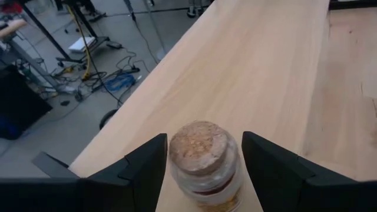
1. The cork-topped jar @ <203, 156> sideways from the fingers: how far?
0.4 cm left.
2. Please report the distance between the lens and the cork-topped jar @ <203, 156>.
Approx. 8.5 cm.
